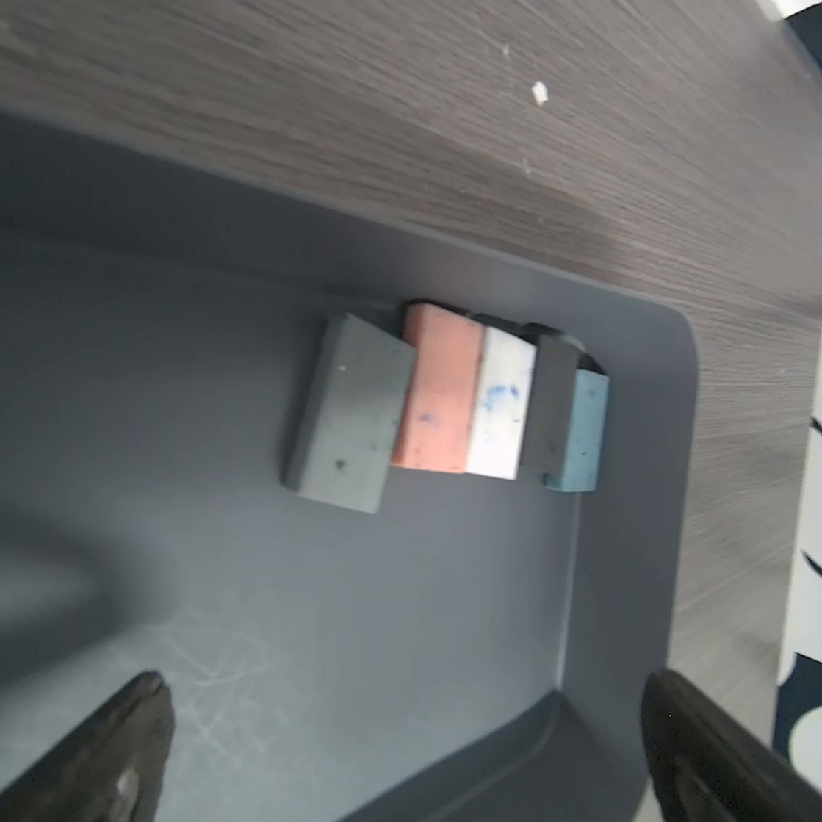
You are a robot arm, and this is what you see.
Q: left or right of the jaws: the grey eraser at column 337, row 469
Return JSON.
A: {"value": "left"}
Q: I'm trying to aim at the dark grey plastic storage box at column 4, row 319 — tell me the sideways and up/down shift. Use centimetres. Return JSON. Positive means right and down.
A: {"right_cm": -7.2, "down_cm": -6.3}
Q: need to line the fingers up with the blue eraser at column 577, row 479, which way, left or right? Return JSON.
A: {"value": "right"}
